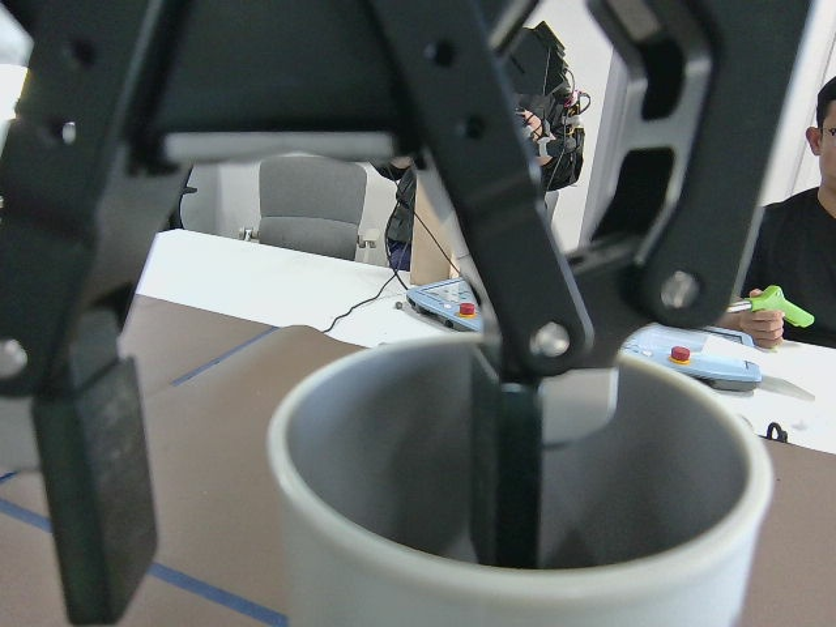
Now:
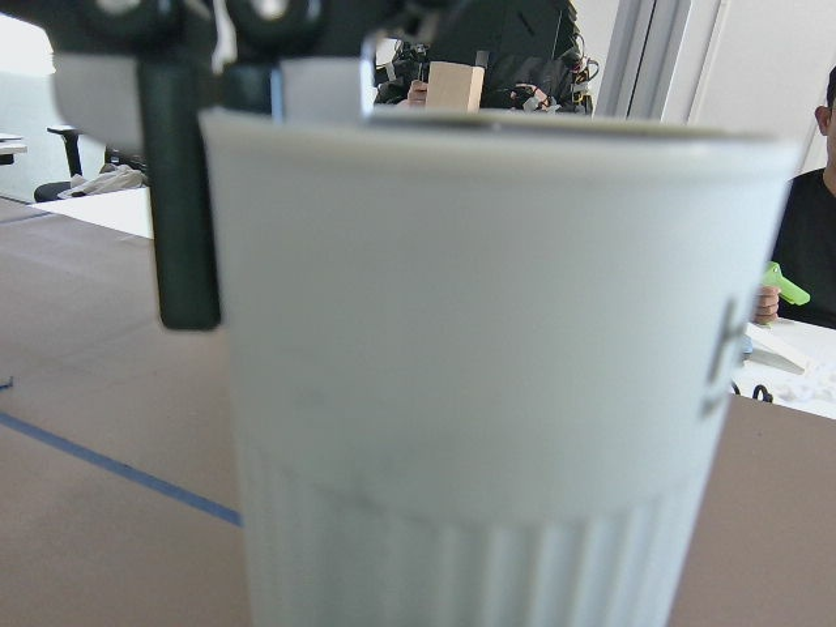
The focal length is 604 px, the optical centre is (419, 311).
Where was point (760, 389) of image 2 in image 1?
[774, 427]
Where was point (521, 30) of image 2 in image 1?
[512, 69]
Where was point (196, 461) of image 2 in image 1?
[210, 547]
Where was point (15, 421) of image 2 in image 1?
[24, 511]
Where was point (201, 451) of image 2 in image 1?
[215, 534]
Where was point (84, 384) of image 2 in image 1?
hidden
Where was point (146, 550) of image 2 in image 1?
out of view
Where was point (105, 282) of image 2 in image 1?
hidden
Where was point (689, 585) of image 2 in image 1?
out of view
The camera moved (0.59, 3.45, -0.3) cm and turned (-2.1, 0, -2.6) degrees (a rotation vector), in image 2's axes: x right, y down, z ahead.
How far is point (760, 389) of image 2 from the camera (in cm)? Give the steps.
Same point in image 1: (774, 427)
Lens distortion: small
With the camera's turn undone = (774, 427) rotated by (2.1, 0, 2.6) degrees = (766, 420)
Shift in y = 420 - 389 = 31 px
Pixels from centre = 420 - 311 = 109 px
Depth = (focal length * move down - pixels from centre * move ahead) / shift = (604 * 3.45 - 109 * (-0.3)) / 31 = (2083.8 - (-32.7)) / 31 = 2116.5 / 31 = 68.3 cm
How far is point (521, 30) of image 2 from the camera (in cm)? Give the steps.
Same point in image 1: (512, 69)
Lens distortion: small
With the camera's turn undone = (512, 69) rotated by (2.1, 0, 2.6) degrees = (525, 47)
Shift in y = 47 - 30 = 17 px
Pixels from centre = 47 - 311 = -264 px
Depth = (focal length * move down - pixels from centre * move ahead) / shift = (604 * 3.45 - (-264) * (-0.3)) / 17 = (2083.8 - 79.2) / 17 = 2004.6 / 17 = 117.9 cm
